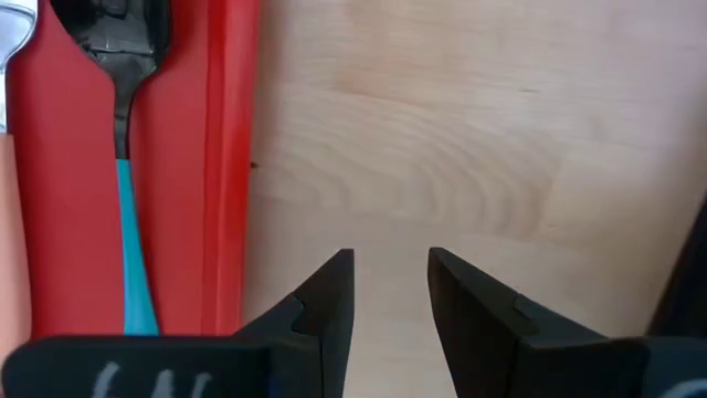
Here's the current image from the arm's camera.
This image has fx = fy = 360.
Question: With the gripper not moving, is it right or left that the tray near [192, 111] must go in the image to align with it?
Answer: right

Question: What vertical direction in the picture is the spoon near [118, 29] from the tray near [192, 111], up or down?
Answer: up

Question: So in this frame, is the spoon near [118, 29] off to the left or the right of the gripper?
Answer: left

